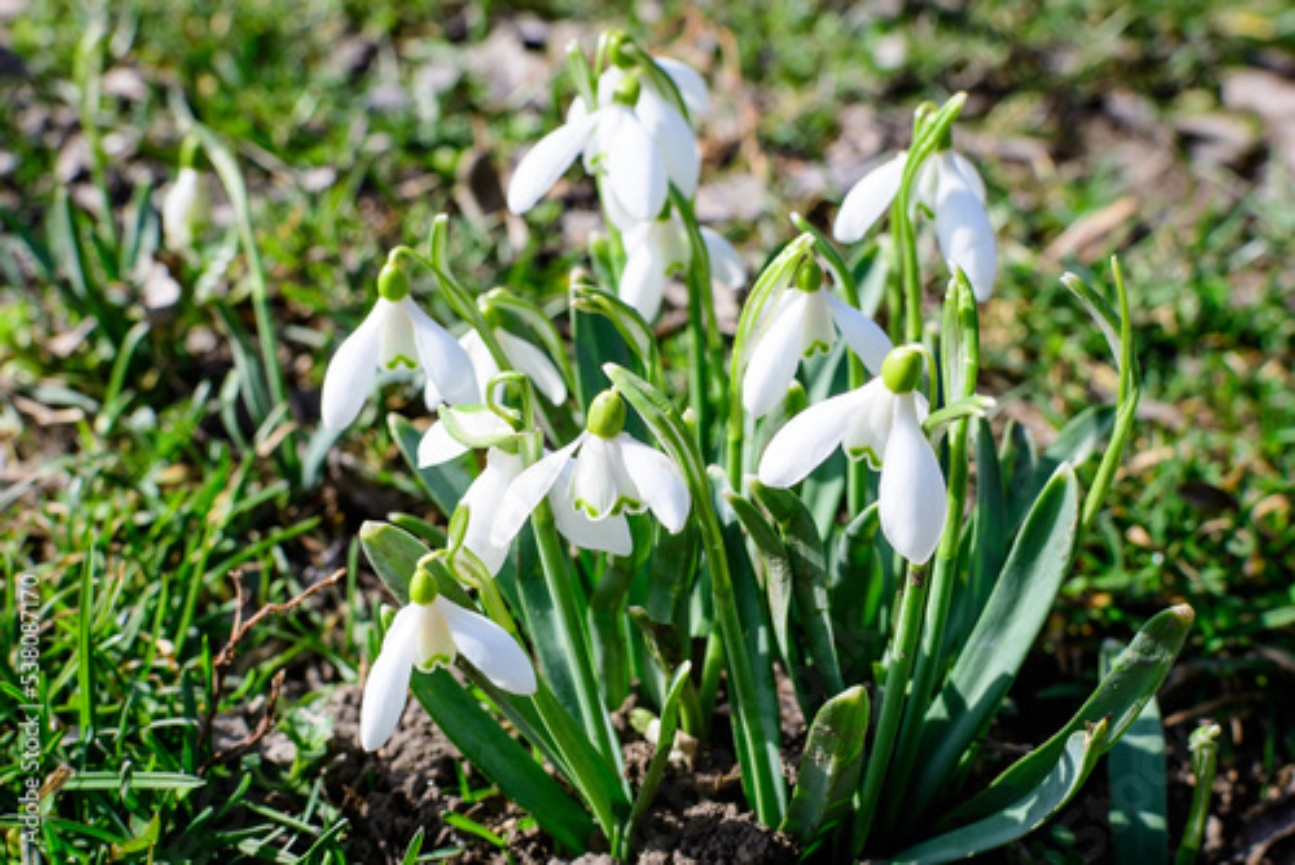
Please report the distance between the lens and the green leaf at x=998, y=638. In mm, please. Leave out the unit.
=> 380
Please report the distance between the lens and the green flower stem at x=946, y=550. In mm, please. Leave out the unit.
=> 354
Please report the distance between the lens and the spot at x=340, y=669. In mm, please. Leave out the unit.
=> 455
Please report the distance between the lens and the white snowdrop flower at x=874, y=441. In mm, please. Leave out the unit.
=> 324
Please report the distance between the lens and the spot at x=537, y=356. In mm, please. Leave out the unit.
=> 385
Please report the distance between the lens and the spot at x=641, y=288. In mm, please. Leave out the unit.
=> 394
